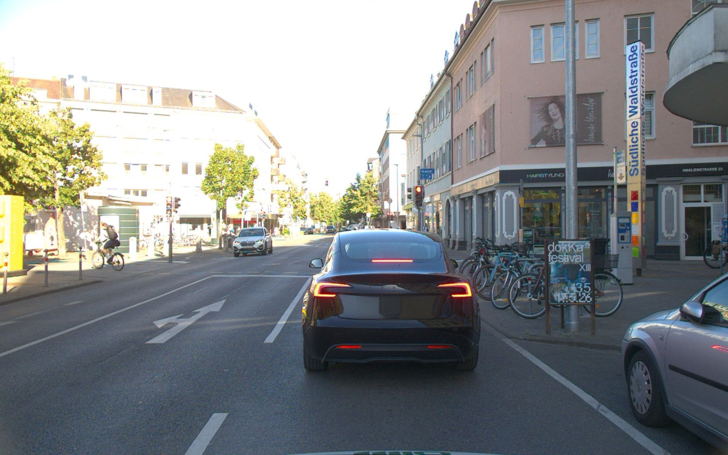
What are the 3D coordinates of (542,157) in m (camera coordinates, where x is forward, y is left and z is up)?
(26.89, -7.55, 2.79)

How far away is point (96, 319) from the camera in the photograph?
34.5ft

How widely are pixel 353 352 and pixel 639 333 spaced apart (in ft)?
8.09

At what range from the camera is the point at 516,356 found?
7107 mm

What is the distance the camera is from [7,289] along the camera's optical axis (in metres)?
15.8

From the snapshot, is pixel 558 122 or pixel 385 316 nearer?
pixel 385 316

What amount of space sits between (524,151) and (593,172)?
120 inches

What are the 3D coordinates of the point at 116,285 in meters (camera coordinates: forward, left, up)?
(17.65, 7.32, -1.69)

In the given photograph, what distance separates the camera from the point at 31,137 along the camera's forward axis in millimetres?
21132

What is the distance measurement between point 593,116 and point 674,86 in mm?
16491

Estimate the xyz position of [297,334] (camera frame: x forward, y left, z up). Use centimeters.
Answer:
(869, 103, -149)

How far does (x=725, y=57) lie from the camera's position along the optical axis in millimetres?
8765

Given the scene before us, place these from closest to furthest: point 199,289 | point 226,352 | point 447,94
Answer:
point 226,352
point 199,289
point 447,94

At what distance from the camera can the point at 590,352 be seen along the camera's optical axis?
7448 millimetres

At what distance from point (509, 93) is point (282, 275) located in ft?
46.7

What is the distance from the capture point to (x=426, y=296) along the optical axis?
5718mm

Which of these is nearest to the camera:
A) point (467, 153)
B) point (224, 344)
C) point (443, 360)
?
point (443, 360)

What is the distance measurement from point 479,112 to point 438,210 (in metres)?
15.4

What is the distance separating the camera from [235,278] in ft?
59.7

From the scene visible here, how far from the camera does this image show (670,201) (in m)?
25.2

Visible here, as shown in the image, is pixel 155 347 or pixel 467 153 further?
pixel 467 153

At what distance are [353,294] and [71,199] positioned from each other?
1266 inches

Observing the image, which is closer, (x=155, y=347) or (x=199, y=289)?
(x=155, y=347)
